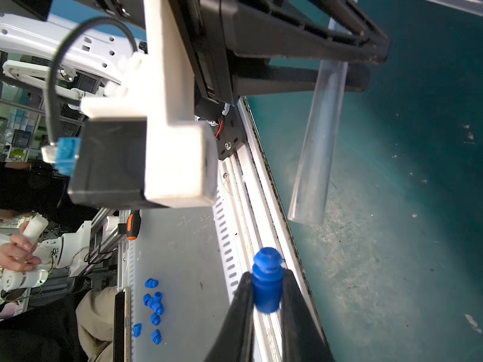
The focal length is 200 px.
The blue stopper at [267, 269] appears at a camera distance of 83 mm.
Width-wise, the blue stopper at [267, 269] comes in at 12 mm.
